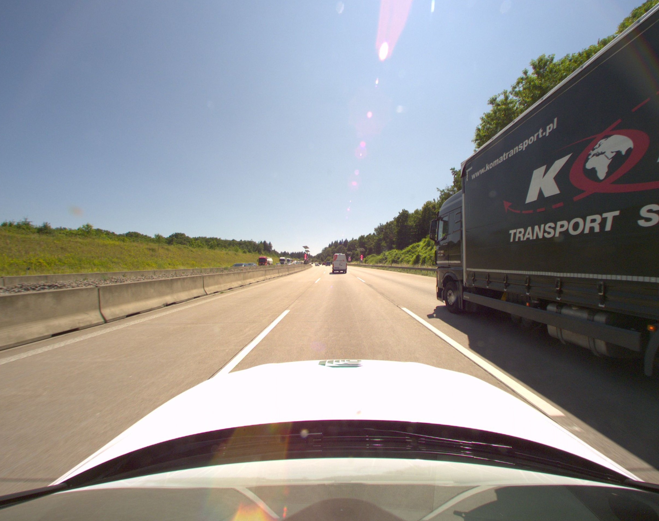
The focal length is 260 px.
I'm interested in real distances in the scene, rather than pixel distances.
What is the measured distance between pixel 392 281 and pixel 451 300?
1193 centimetres

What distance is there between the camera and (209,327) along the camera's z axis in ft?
21.8

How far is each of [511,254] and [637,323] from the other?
2.11 m

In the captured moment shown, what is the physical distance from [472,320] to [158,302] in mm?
10331

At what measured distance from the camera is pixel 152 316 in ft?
26.9

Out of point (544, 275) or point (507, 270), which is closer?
point (544, 275)

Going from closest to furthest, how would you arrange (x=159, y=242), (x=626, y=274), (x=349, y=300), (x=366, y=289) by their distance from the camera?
(x=626, y=274), (x=349, y=300), (x=366, y=289), (x=159, y=242)

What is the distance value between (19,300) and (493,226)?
9.86 metres

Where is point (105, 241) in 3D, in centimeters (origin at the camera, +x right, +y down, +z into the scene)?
(-3491, -284, 4229)

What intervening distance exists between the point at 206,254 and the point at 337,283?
6427 centimetres

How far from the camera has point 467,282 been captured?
23.5 feet

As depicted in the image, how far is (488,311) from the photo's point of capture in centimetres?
573

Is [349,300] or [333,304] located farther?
[349,300]

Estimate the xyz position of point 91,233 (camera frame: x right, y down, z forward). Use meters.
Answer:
(-37.05, -4.15, 42.21)

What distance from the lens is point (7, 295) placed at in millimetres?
5993

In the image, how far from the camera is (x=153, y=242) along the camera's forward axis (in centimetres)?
5797

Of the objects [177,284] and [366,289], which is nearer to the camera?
[177,284]

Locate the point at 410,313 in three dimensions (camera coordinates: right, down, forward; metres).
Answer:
(2.34, 1.51, 7.51)

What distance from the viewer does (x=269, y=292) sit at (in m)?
14.0

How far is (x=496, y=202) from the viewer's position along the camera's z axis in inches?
204

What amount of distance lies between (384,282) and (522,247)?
574 inches

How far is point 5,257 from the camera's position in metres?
26.6

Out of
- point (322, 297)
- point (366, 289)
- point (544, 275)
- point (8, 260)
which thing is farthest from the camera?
point (8, 260)
